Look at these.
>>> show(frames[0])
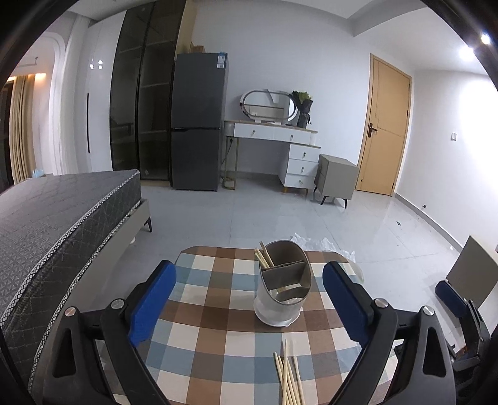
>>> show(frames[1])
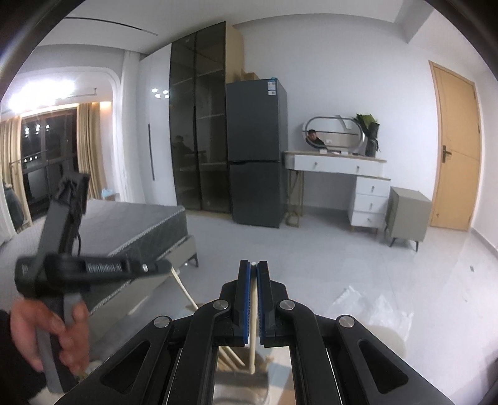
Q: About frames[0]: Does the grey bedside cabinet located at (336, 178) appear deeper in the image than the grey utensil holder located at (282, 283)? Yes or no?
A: yes
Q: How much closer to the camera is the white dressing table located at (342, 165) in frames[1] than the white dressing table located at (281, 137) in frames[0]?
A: 0.28 metres
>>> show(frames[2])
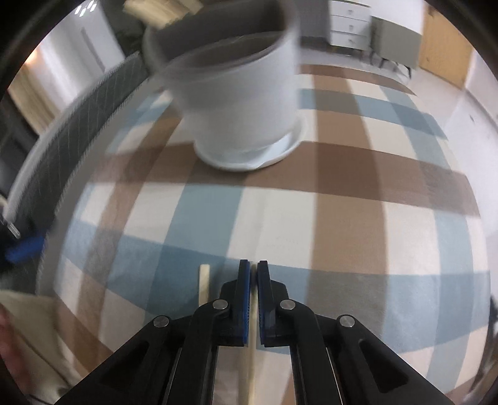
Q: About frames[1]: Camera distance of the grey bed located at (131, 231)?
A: approximately 0.87 metres
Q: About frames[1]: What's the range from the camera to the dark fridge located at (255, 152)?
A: approximately 1.64 metres
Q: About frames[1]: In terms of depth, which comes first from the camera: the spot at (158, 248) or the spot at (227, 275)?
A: the spot at (158, 248)
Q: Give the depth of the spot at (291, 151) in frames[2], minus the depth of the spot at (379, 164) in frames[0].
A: -2.20 metres
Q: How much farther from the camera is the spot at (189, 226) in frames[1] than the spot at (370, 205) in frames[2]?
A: 1.80 metres
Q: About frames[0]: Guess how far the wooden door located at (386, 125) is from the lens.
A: approximately 2.09 metres
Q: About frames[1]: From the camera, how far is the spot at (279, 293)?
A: approximately 0.09 metres
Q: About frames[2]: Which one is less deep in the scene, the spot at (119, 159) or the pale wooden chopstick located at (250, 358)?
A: the pale wooden chopstick located at (250, 358)
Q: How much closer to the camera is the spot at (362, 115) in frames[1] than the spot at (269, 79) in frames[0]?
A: 0.36 metres
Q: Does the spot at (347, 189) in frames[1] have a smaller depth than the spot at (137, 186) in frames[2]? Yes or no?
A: no
